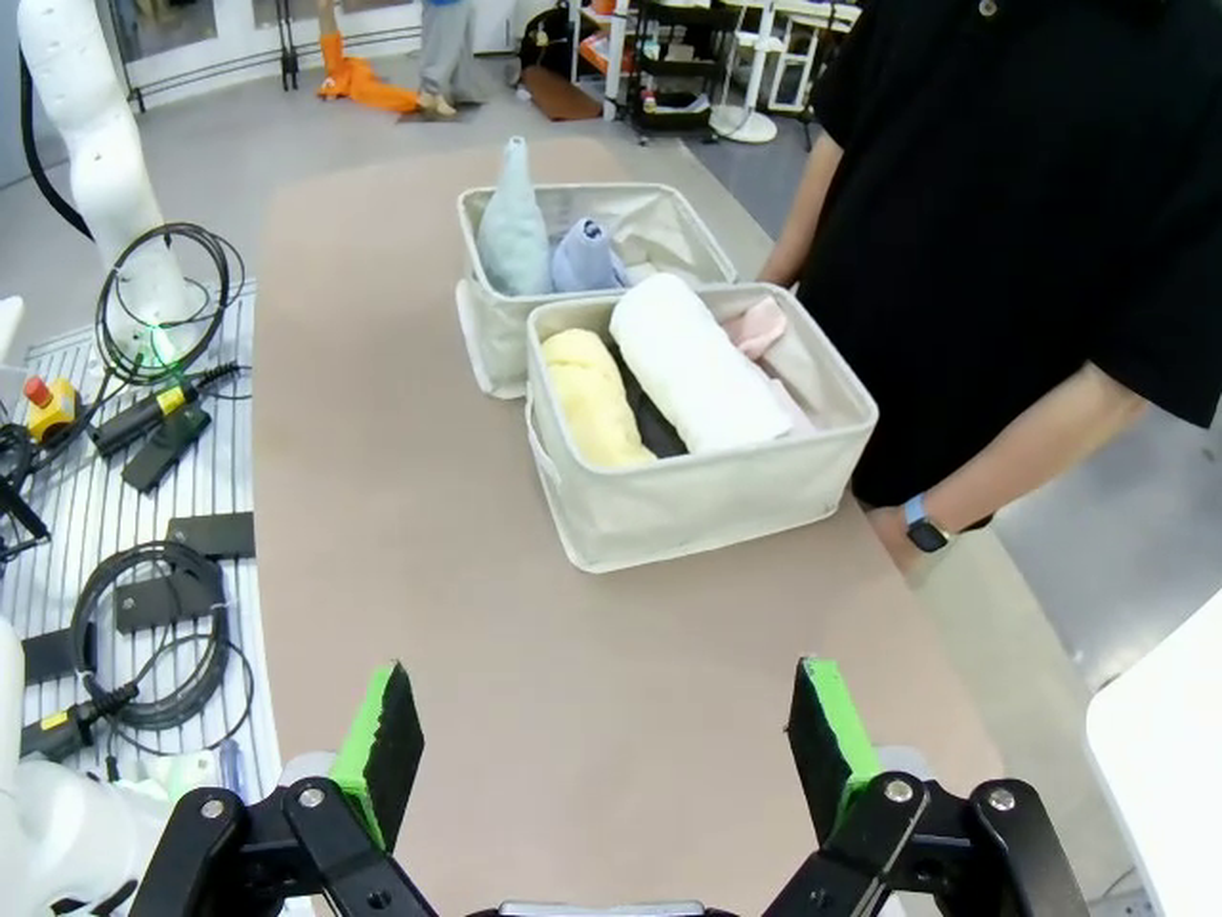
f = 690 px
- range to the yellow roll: 63.4 centimeters.
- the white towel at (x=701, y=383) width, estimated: 8.6 centimeters.
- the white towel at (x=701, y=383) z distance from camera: 59.0 centimeters.
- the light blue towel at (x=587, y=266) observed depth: 71.6 centimeters.
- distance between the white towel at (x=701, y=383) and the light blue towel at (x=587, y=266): 21.6 centimeters.
